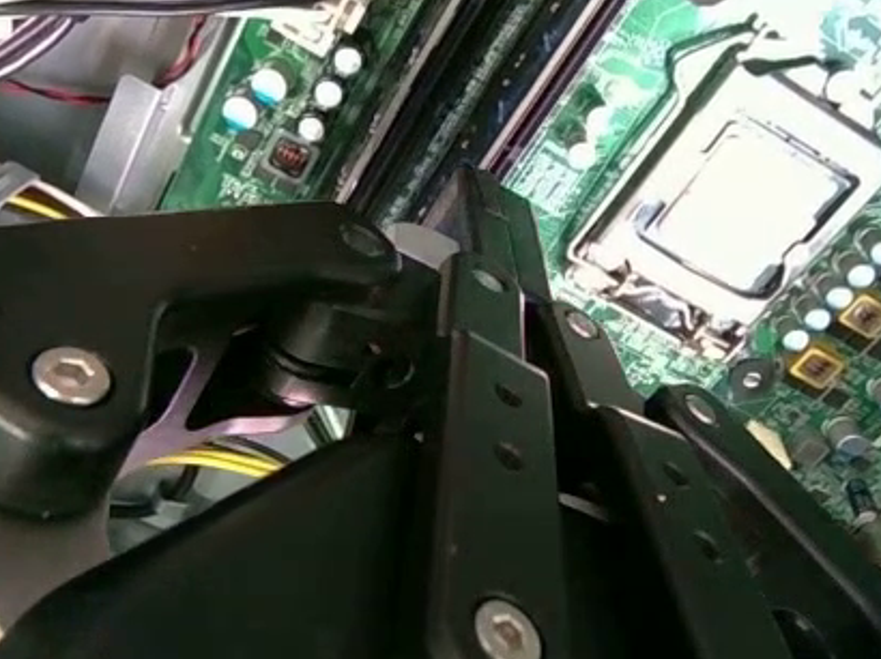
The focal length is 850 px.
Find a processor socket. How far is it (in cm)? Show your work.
Location: (750, 172)
Opposite edges: (661, 328), (800, 86)
Size in the image = √((800 - 661)² + (328 - 86)²) = 279 px
True size ≈ 6.8 cm
Distance from the camera = focal length · true size / size in the image = 850 · 6.8 / 279 = 20.7 cm
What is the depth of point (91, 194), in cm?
21.8
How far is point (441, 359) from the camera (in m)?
0.10
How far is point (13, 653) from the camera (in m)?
0.05
